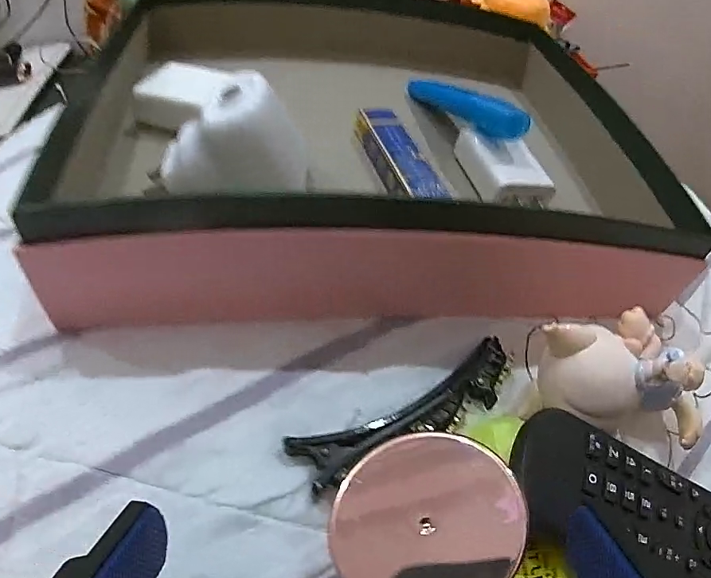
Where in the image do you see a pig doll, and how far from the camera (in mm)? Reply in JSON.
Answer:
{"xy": [606, 373], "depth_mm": 148}

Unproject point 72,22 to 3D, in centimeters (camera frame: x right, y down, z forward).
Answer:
(-63.5, -63.8, 86.8)

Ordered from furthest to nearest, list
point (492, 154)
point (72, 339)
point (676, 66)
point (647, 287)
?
1. point (676, 66)
2. point (492, 154)
3. point (647, 287)
4. point (72, 339)

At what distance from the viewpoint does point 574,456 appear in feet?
0.448

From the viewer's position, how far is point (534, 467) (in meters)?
0.131

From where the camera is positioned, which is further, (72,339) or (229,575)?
(72,339)

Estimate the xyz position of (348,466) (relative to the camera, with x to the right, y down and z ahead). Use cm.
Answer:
(-0.2, 5.4, 14.4)

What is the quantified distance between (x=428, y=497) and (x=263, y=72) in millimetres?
283

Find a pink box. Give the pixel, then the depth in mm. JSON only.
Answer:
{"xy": [359, 274], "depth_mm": 170}

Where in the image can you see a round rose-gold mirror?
(430, 540)

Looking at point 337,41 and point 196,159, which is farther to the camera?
point 337,41

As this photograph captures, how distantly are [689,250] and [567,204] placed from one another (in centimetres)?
8.9

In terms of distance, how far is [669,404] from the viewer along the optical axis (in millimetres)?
159

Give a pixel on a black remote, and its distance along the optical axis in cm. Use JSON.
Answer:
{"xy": [654, 501], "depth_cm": 13.5}

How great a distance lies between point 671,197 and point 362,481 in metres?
0.212

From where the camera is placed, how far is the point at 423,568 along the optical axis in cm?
8.9

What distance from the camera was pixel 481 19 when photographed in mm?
318

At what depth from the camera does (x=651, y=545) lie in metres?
0.123

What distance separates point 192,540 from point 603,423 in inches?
5.52

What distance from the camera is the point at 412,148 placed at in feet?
0.770

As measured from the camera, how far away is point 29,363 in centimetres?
15.1

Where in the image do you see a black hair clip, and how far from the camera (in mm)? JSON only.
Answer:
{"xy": [399, 417], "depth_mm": 157}
